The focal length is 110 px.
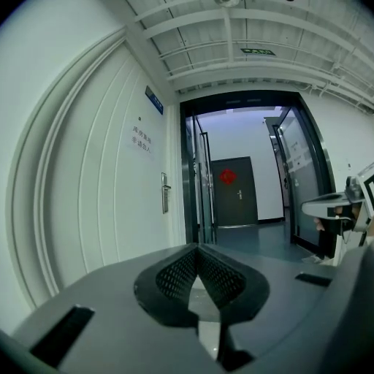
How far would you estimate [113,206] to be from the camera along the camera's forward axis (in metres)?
0.453

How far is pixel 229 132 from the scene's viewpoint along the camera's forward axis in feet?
11.388

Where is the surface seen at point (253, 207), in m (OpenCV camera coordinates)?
(1.967, 0.629, 2.933)

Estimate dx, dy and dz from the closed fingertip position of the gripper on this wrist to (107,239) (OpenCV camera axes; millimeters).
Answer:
(-355, 167, 277)

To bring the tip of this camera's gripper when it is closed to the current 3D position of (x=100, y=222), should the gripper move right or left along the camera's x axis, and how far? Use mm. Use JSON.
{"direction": "left", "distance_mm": 368}

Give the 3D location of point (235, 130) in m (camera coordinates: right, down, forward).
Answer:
(1.692, -2.018, 3.426)

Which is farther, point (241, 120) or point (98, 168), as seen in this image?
point (241, 120)

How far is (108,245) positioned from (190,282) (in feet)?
1.572

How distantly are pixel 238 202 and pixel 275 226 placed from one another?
1.225m

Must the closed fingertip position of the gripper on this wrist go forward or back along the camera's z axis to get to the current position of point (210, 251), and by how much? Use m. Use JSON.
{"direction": "back", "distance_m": 0.023}

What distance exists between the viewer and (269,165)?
293.7 cm

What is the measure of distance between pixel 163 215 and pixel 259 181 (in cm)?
322.7

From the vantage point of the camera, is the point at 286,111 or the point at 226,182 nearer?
the point at 286,111

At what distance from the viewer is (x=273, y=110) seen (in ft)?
10.085

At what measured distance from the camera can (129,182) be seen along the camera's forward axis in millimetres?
570

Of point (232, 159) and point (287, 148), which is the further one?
point (232, 159)

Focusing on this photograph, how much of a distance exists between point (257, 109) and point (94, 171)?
5036mm

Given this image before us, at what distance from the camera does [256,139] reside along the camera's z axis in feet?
10.417

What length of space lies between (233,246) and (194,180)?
141.9cm

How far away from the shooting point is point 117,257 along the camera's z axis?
408 mm

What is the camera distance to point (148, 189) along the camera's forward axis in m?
0.723

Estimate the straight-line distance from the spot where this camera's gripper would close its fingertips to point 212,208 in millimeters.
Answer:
1755

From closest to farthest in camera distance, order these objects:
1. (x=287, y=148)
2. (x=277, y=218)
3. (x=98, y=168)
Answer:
(x=98, y=168)
(x=287, y=148)
(x=277, y=218)

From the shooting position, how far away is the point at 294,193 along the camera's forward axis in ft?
4.381

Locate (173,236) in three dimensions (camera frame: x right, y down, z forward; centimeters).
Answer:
(-12.0, 42.6, 90.6)

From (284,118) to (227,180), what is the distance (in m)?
2.247

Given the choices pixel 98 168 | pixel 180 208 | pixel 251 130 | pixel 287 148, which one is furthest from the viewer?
pixel 251 130
